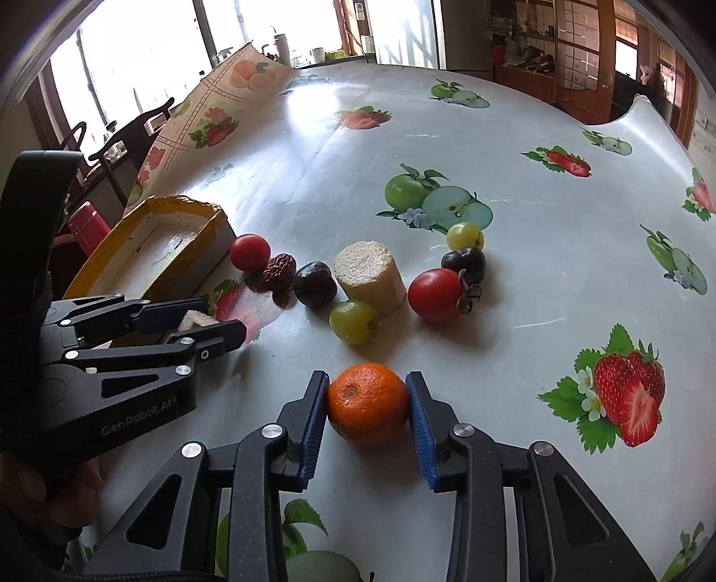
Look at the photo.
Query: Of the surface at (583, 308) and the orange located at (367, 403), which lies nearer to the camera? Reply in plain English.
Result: Comparing the surface at (583, 308) and the orange located at (367, 403), the smaller distance from the camera belongs to the orange located at (367, 403).
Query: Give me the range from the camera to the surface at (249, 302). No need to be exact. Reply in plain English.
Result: Looking through the camera, the surface at (249, 302) is about 18 centimetres away.
